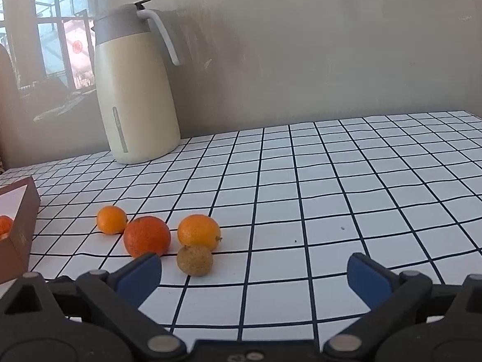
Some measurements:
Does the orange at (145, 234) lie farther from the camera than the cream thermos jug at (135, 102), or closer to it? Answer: closer
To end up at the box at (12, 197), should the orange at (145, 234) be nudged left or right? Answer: left
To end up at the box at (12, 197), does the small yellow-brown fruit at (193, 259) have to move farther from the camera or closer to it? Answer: farther
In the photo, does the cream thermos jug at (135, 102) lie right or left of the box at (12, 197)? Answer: right
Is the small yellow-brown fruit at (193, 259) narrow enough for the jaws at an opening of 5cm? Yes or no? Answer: yes
